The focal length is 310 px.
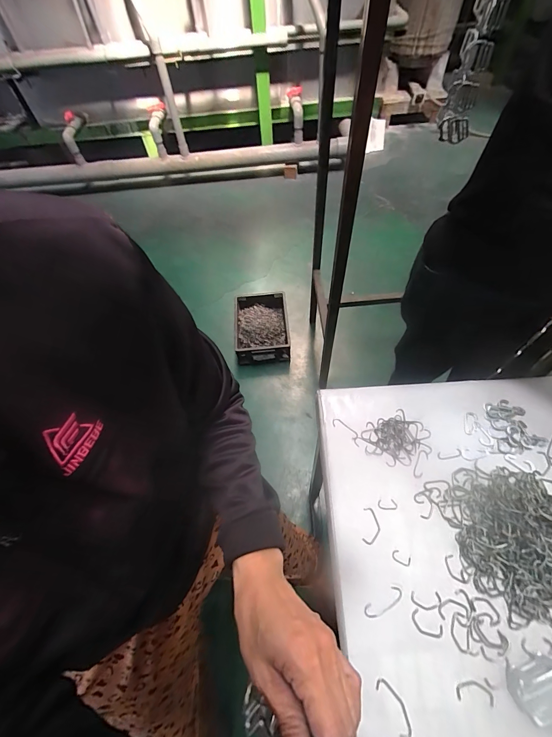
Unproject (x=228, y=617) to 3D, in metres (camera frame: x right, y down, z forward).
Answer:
(-0.124, 0.656, 0.828)

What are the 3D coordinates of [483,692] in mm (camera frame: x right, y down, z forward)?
(214, 334, 326)

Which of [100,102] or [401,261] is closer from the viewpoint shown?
[401,261]

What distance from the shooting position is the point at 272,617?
23.2cm

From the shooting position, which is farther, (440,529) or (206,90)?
(206,90)

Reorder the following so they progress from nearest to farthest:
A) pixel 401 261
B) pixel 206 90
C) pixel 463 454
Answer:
pixel 463 454 < pixel 401 261 < pixel 206 90

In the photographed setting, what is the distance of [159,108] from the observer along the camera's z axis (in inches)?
78.91

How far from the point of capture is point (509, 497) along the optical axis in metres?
0.407

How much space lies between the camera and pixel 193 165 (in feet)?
7.231

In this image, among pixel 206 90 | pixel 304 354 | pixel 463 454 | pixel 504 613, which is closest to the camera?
pixel 504 613

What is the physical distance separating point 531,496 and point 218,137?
8.671 feet

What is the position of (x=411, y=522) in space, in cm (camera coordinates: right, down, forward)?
(17.6, 20.0, 41.0)

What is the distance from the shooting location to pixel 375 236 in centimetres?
178.5

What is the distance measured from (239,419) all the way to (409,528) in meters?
0.264

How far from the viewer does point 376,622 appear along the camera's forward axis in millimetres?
360

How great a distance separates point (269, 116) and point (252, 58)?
328mm

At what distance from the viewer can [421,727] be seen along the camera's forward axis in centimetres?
31.5

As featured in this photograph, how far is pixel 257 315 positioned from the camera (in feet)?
4.868

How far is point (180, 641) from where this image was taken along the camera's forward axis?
0.440m

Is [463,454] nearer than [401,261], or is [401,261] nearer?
[463,454]

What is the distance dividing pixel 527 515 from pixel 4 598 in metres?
0.524

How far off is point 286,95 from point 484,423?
7.976 ft

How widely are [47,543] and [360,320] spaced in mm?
1563
